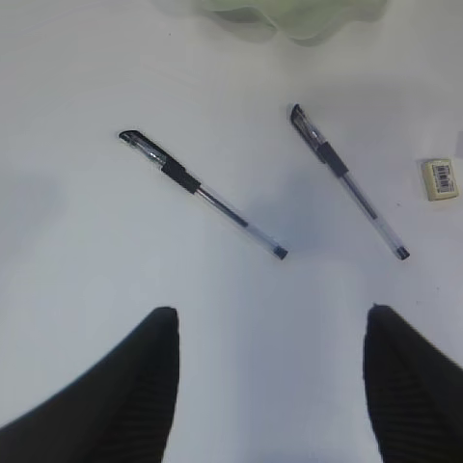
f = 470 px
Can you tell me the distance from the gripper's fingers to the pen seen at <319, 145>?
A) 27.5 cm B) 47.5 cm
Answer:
A
